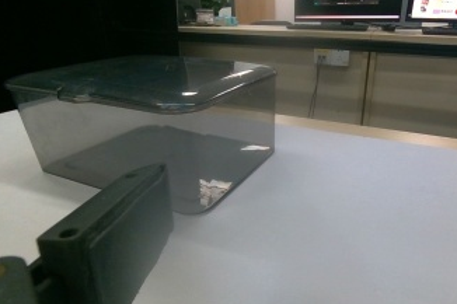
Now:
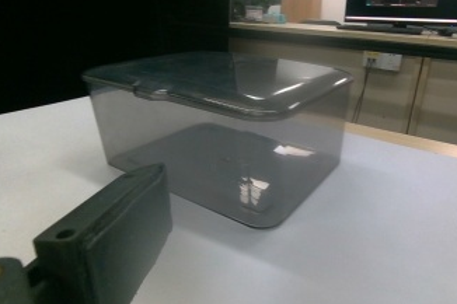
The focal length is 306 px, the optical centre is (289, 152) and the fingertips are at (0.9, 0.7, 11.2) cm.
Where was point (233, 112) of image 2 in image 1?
[151, 108]
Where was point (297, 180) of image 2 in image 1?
[230, 168]
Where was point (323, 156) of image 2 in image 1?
[256, 146]
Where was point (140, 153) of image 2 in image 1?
[79, 158]
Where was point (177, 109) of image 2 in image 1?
[102, 110]
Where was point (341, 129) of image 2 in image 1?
[272, 120]
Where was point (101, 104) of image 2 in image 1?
[29, 112]
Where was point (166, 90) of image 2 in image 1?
[89, 93]
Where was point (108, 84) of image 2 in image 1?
[32, 91]
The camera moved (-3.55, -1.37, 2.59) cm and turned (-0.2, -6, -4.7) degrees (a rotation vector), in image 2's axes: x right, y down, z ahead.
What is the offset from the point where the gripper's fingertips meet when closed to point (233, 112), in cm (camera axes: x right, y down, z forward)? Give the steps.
Match in image 1: (151, 108)
Lens distortion: small
With the camera's turn undone = (151, 108) rotated by (0.2, 6, 4.7) degrees = (192, 99)
Disparity in x = 192 - 233 = -41 px
Pixels from centre = 192 - 289 = -97 px
Depth = (focal length * move right - pixels from centre * move ahead) / disparity = (306 * (-3.55) - (-97) * 2.59) / (-41) = (-1086.3 - (-251.23)) / (-41) = -835.07 / (-41) = 20.4 cm
Right of the camera = (x - centre x) * depth / focal length = (233 - 289) * 20.4 / 306 = -3.7 cm
Down from the camera = (y - centre y) * depth / focal length = (112 - 152) * 20.4 / 306 = -2.7 cm
Offset = (right, down, depth) - fingertips = (-3.7, -2.7, 20.4) - (0.9, 0.7, 11.2) = (-4.6, -3.4, 9.2) cm
Between the fingers? no
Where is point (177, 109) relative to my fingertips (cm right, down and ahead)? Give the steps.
Match in image 1: (102, 110)
Lens distortion: small
With the camera's turn undone = (102, 110) rotated by (0.2, 6, 4.7) degrees = (147, 98)
Disparity in x = 147 - 177 = -30 px
Pixels from centre = 147 - 289 = -142 px
Depth = (focal length * move right - pixels from centre * move ahead) / disparity = (306 * (-3.55) - (-142) * 2.59) / (-30) = (-1086.3 - (-367.78)) / (-30) = -718.52 / (-30) = 24.0 cm
Right of the camera = (x - centre x) * depth / focal length = (177 - 289) * 24.0 / 306 = -8.8 cm
Down from the camera = (y - centre y) * depth / focal length = (109 - 152) * 24.0 / 306 = -3.4 cm
Offset = (right, down, depth) - fingertips = (-8.8, -3.4, 24.0) - (0.9, 0.7, 11.2) = (-9.7, -4.1, 12.8) cm
Between the fingers? no
